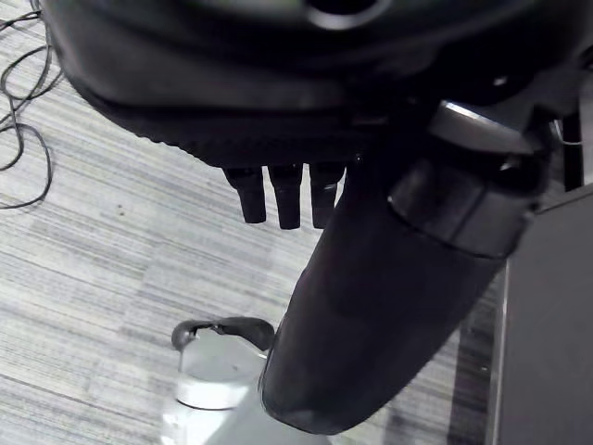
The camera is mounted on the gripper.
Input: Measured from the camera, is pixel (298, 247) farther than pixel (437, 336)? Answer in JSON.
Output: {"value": true}
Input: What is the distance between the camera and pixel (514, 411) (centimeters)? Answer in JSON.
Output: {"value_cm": 35.5}
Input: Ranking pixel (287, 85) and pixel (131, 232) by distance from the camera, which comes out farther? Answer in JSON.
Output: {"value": "pixel (131, 232)"}
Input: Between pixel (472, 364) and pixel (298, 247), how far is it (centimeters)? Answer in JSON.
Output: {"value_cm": 49.0}
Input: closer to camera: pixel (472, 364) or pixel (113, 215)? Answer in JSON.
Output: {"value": "pixel (113, 215)"}
